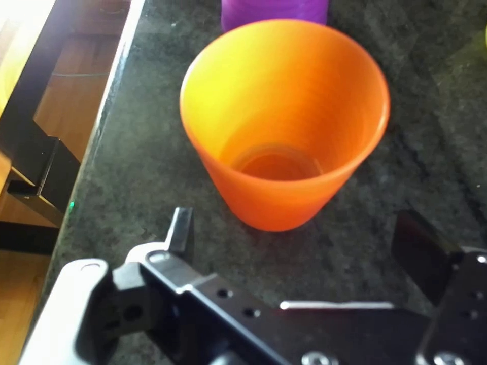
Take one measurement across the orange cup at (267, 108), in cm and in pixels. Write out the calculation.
Real span ≈ 7.7 cm
Edges: (202, 162), (352, 40)
Span in the image = √((352 − 202)² + (162 − 40)²) = 193 px
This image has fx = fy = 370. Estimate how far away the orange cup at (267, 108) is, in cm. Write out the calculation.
Depth = focal length × real span ÷ span in the image = 370 × 7.7 ÷ 193 = 14.8 cm
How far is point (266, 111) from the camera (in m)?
0.20
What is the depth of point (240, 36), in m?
0.15
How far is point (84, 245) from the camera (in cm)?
20.9
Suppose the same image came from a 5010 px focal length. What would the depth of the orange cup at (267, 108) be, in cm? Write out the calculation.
Depth = focal length × real span ÷ span in the image = 5010 × 7.7 ÷ 193 = 199.9 cm
